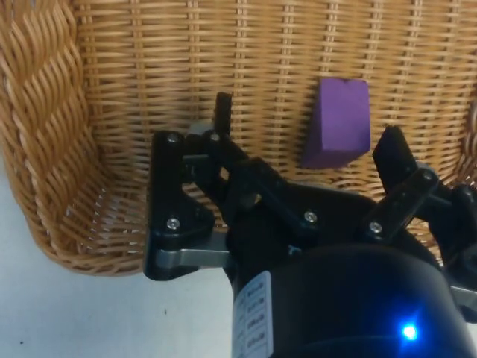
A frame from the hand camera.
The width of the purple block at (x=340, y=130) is 3 centimetres.
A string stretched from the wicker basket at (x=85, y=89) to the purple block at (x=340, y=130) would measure 14 centimetres.
